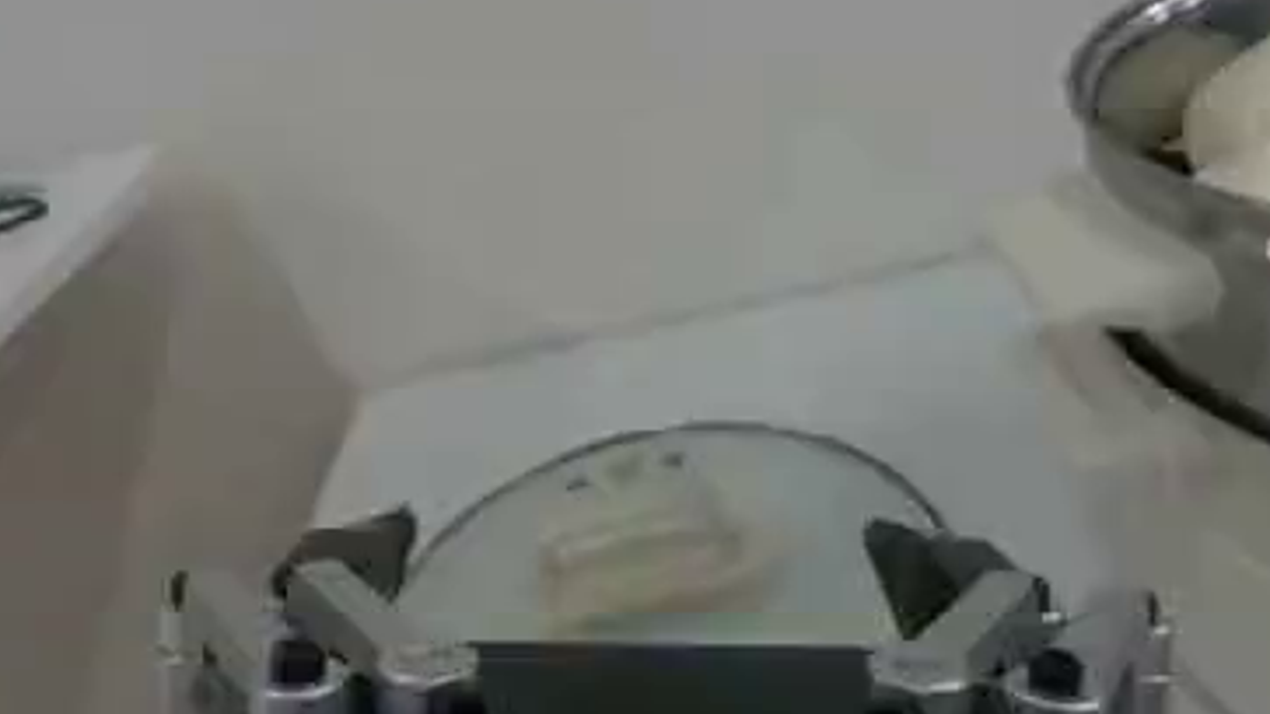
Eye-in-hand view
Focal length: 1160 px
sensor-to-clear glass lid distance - 52cm
